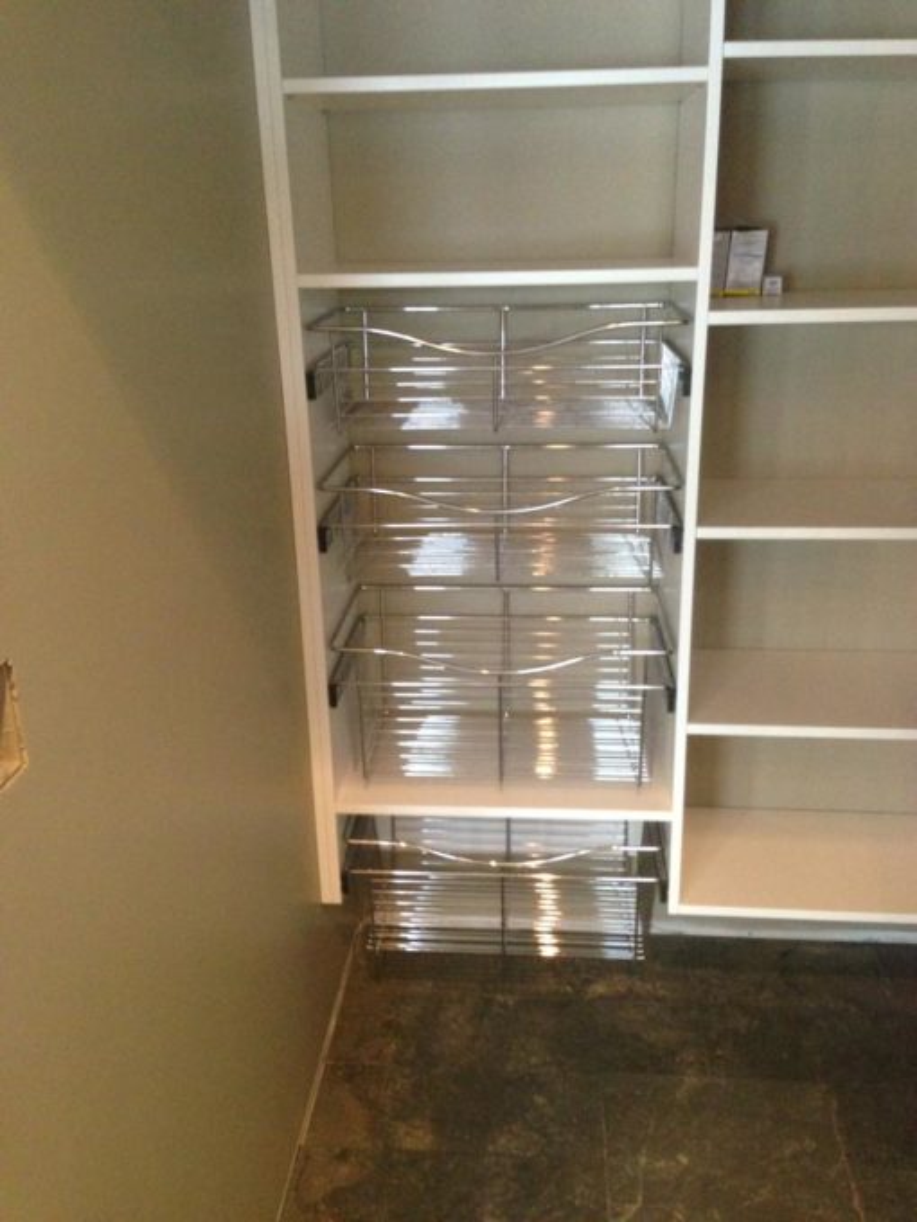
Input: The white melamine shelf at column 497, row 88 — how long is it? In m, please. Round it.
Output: 0.6 m.
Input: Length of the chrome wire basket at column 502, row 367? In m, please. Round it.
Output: 0.6 m.
